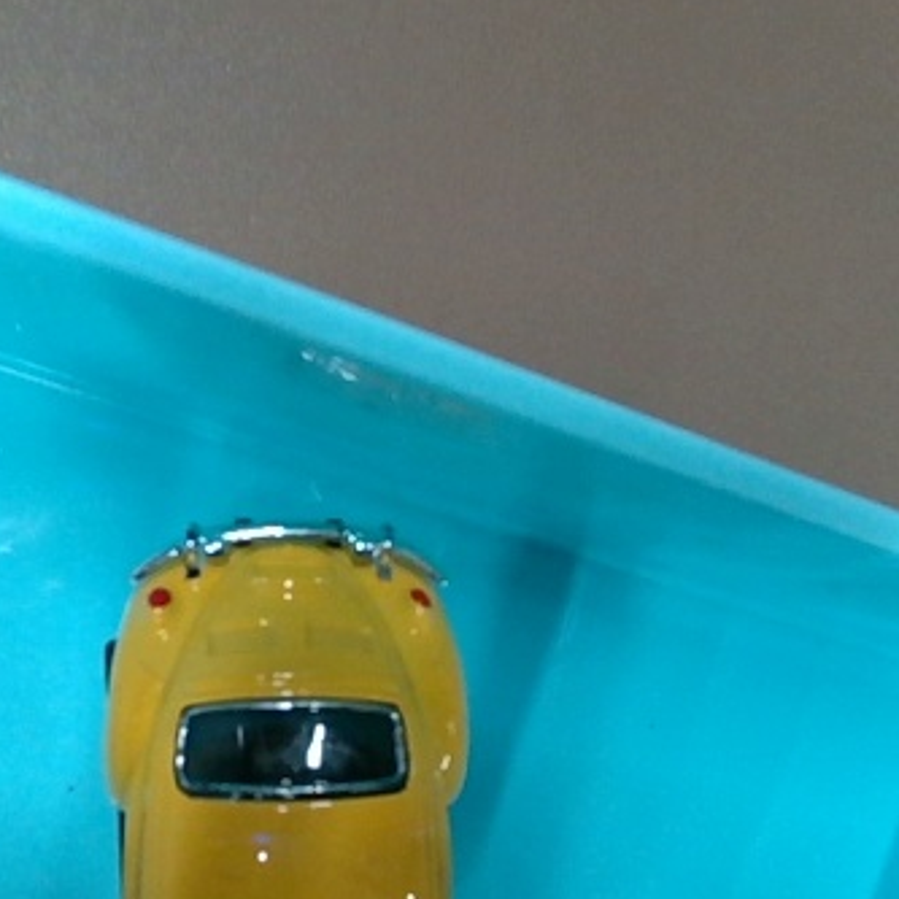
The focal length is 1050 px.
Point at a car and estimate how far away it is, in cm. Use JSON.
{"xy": [287, 673], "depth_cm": 13.6}
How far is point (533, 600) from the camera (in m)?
0.194
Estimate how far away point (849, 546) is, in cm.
11.9
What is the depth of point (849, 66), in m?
0.201
